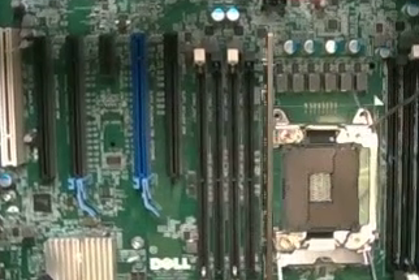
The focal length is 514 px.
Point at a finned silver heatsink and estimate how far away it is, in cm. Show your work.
Location: (79, 265)
Edge pixels: (46, 267), (115, 267)
Apparent span = 115 − 46 = 69 px
Physical span ≈ 4.4 cm
Distance = focal length × physical span / apparent span = 514 × 4.4 / 69 = 32.8 cm
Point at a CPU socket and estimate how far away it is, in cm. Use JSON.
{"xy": [321, 188], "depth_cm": 33.9}
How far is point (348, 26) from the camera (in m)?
0.334
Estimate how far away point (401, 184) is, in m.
0.341
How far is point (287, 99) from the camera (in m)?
0.336
